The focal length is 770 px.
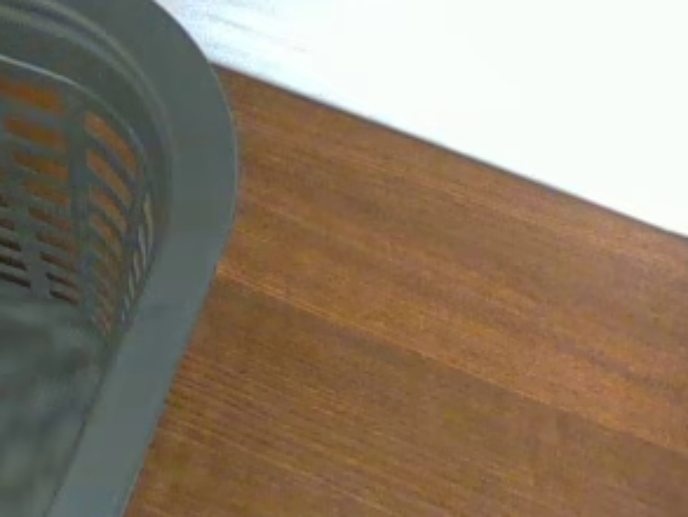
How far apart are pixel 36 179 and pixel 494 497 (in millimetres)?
332

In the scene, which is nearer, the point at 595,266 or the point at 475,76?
the point at 475,76

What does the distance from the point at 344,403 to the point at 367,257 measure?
10.0cm

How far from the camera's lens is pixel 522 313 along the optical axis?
525 millimetres

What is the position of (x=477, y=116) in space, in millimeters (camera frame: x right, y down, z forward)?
(84, -92, 526)

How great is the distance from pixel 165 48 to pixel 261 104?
325mm

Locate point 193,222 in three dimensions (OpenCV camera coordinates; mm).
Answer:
(-40, -10, 201)

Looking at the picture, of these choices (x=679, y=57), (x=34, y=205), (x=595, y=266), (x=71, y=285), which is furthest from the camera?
(x=595, y=266)

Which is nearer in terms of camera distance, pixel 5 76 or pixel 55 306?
pixel 5 76

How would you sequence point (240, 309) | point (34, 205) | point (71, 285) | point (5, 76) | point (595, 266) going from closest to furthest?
point (5, 76) < point (34, 205) < point (71, 285) < point (240, 309) < point (595, 266)

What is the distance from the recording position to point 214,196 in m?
0.205

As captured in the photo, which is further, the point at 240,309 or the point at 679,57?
the point at 240,309

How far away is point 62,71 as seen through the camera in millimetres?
235

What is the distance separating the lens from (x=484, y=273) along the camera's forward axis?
0.530m

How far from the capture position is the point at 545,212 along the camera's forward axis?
0.556 meters

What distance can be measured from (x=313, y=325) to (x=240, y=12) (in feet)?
0.684

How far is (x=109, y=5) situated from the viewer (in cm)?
22.1

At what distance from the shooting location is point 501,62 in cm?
47.8

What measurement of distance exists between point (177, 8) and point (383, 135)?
167 millimetres

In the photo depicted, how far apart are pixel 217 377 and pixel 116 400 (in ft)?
0.966

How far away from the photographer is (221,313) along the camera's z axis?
1.572ft

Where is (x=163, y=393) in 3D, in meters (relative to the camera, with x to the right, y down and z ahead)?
(-0.044, 0.033, 0.179)

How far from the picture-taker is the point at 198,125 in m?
0.212
